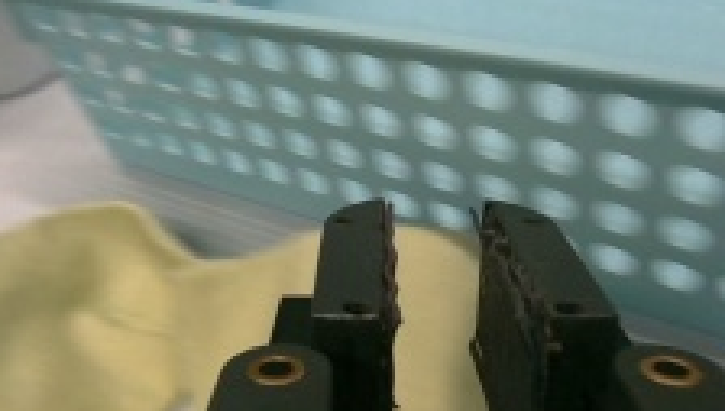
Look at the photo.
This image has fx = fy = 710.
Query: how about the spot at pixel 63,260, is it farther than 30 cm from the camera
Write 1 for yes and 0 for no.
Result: 0
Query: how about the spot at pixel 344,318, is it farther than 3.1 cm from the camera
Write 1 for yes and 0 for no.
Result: 1
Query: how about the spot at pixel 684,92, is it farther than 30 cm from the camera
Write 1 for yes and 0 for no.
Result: 0
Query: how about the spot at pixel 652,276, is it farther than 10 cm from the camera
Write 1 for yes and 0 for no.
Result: 1
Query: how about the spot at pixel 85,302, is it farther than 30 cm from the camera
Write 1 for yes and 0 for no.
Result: 0
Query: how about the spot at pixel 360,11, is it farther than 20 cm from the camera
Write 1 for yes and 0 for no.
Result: 1
